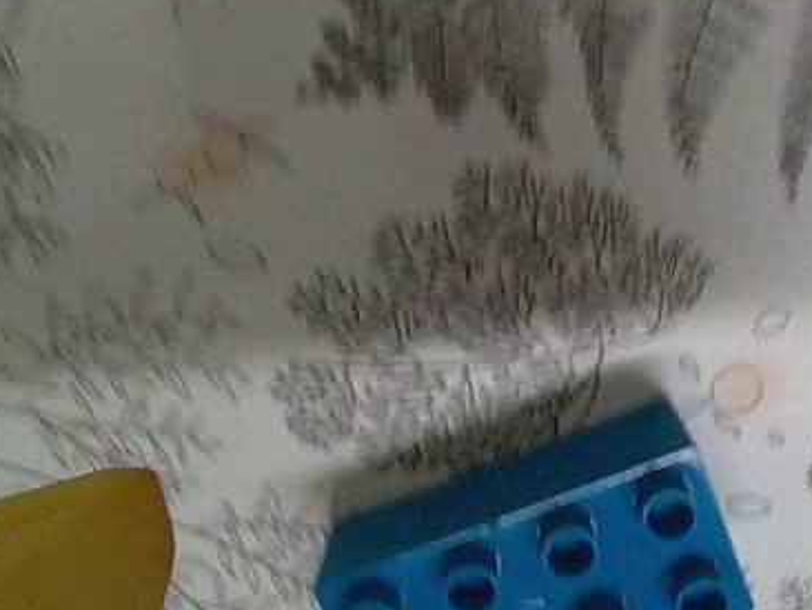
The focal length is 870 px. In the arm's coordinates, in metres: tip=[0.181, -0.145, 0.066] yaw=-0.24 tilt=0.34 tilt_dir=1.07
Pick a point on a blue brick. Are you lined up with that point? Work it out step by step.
Blue brick: at (560, 562)
Where the gripper would land: (511, 351)
Gap right in the picture ≈ 0.006 m
Gap up in the picture ≈ -0.028 m
Picture right, in the arm's axes = (cos(yaw), sin(yaw)) = (cos(-0.24), sin(-0.24)) = (0.971, -0.238)
Picture up, in the arm's axes = (-sin(yaw), cos(yaw)) = (0.238, 0.971)
Move = gap right × picture right + gap up × picture up = 0.006 × (0.971, -0.238) + (-0.028) × (0.238, 0.971) = (-0.001, -0.029) m
Goal = tip + move = (0.181, -0.145) + (-0.001, -0.029) = (0.180, -0.174) m
Distance to move = √((-0.001)² + (-0.029)²) = 0.029 m
Lined up (within 0.02 m)? 0.029 ≥ 0.02, so no
